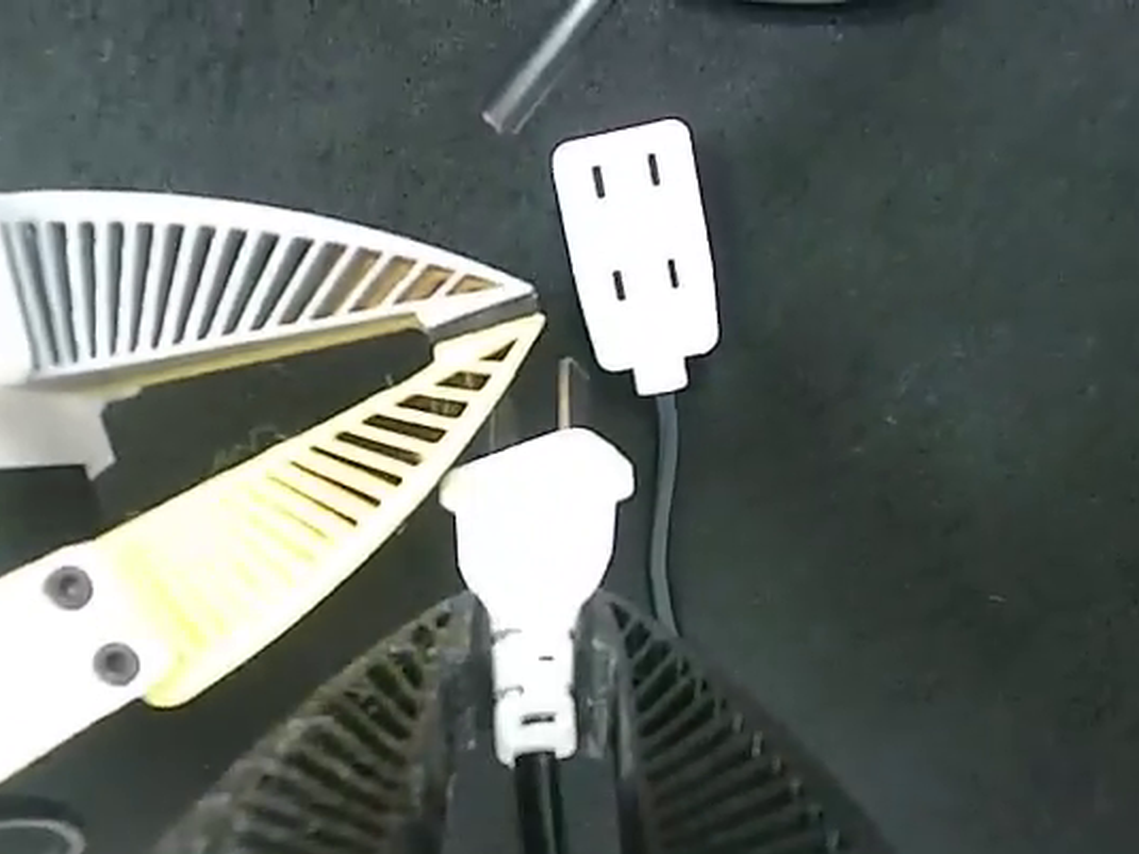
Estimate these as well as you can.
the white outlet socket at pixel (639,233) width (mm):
30
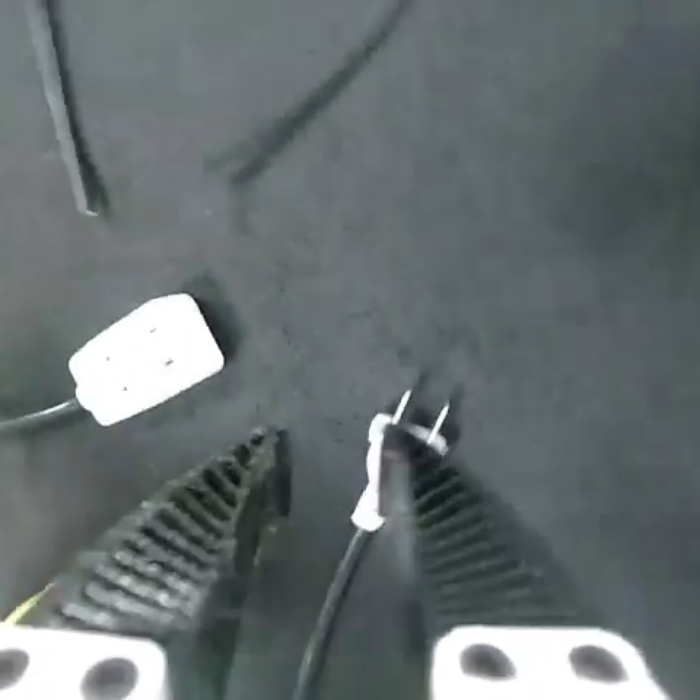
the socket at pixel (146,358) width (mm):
34
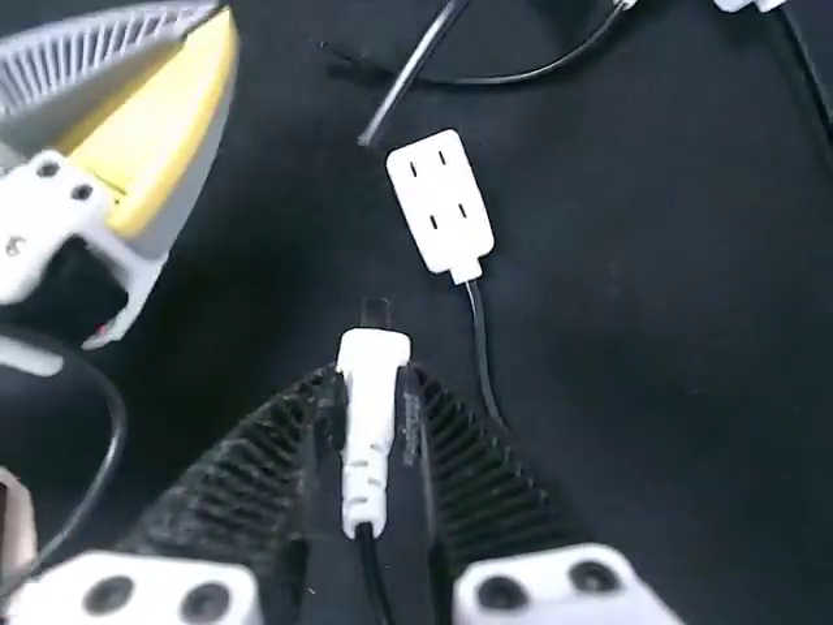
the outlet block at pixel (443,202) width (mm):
29
